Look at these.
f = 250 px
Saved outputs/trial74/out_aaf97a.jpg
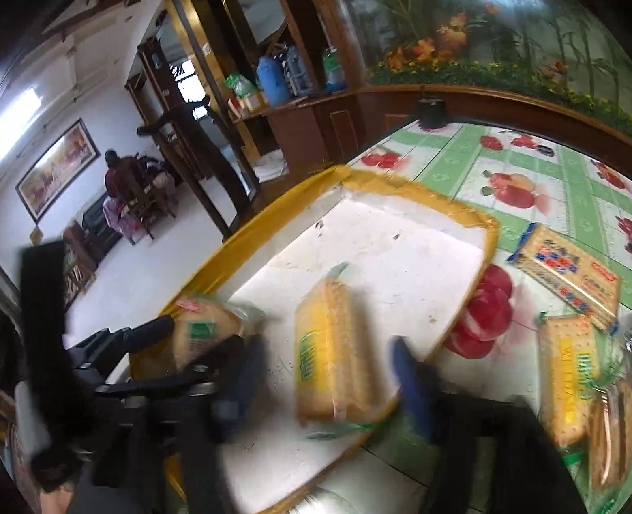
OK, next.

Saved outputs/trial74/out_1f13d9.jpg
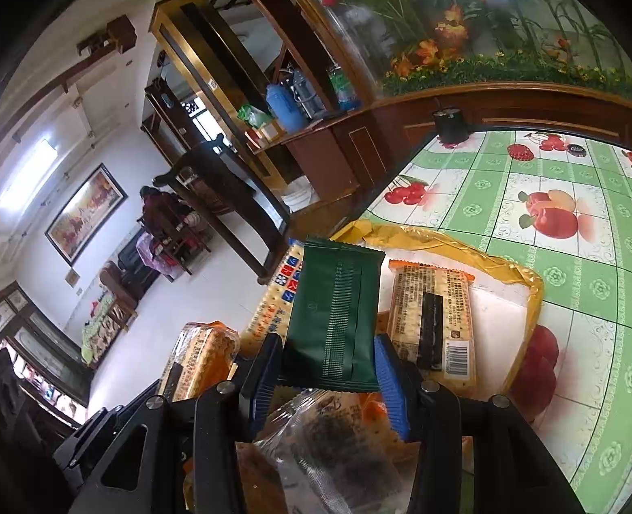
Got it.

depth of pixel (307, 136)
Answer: Close to 1.33m.
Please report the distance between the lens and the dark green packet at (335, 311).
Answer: The depth is 0.13m.
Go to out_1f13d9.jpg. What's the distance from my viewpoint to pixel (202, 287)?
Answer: Maybe 2.40m.
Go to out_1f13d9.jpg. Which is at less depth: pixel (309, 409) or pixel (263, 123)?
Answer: Looks like pixel (309, 409).
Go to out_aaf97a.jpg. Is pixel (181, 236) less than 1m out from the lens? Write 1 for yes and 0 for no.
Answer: 0
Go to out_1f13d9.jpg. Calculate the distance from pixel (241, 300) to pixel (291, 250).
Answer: Close to 1.74m.
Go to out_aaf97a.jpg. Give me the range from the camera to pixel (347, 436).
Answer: 0.12m from the camera.
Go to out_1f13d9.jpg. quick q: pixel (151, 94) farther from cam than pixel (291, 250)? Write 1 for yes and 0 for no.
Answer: 1
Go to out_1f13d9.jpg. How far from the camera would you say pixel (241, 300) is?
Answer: I'd say 1.83m.
